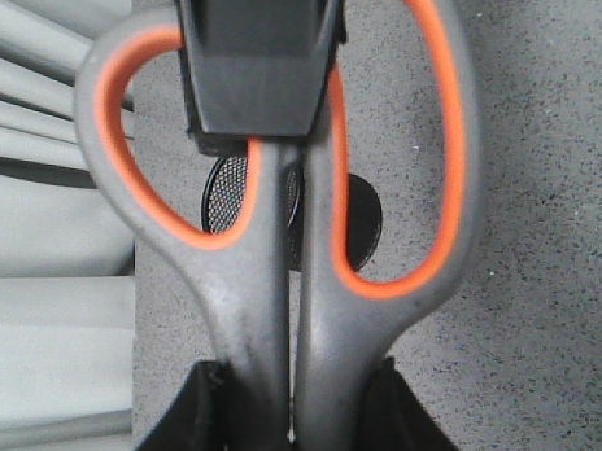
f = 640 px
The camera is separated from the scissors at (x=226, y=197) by forty-three centimetres.
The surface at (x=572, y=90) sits thirty-nine centimetres from the camera.
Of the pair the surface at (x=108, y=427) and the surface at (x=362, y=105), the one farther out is the surface at (x=108, y=427).
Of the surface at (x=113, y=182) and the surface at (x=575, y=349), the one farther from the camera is the surface at (x=575, y=349).
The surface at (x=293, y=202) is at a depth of twelve centimetres.
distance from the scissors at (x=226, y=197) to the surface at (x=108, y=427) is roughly thirty-one centimetres
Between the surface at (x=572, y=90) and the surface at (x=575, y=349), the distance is fifteen centimetres.
